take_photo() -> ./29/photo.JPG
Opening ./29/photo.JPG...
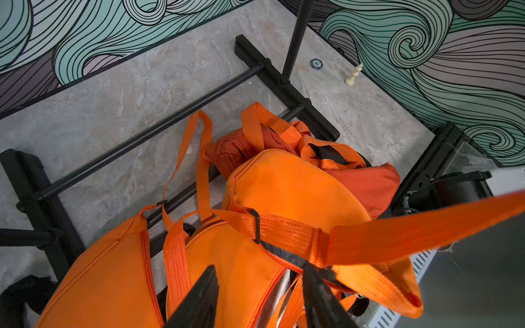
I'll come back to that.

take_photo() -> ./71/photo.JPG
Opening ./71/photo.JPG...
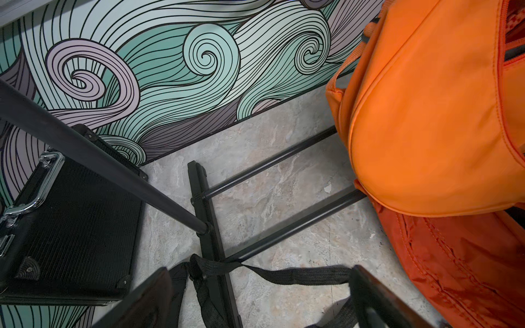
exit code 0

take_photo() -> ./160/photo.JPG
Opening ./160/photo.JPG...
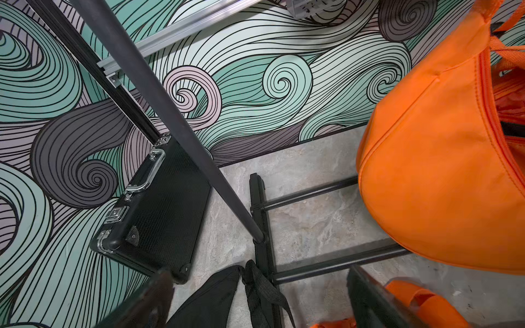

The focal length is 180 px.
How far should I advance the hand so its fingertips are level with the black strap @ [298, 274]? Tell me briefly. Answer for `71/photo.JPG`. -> Something like 14.9 cm.
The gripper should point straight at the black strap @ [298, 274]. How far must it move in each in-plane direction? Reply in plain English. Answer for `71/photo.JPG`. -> 7.0 cm right and 21.7 cm down in the gripper's own frame.
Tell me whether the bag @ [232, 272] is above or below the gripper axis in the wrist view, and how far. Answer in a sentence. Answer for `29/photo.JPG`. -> That's 17.5 cm down, gripper frame.
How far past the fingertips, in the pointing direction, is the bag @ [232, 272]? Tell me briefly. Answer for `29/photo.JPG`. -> 12.3 cm more.
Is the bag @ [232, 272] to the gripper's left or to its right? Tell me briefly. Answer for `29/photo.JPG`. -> Left, judging by the image.
